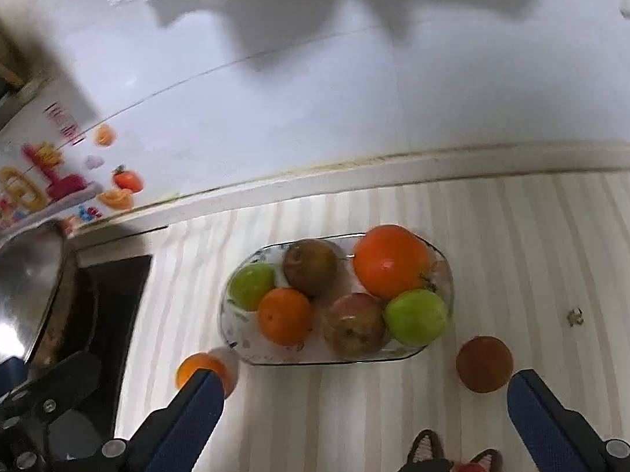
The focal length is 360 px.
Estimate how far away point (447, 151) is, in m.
0.452
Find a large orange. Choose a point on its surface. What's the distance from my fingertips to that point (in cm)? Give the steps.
Where the fingertips would meet: at (366, 370), depth ≈ 12.9 cm
Large orange: at (390, 258), depth ≈ 35.1 cm
Forward = object depth − fingertip depth = 35.1 − 12.9 = 22.2 cm
Right of the fingertips ≈ 2.5 cm
Down from the fingertips ≈ -5.0 cm
Distance = √(forward² + right² + down²) = √(22.2² + 2.5² + (-5.0)²) = 22.9 cm
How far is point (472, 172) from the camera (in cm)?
47.0
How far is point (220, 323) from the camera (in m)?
0.407
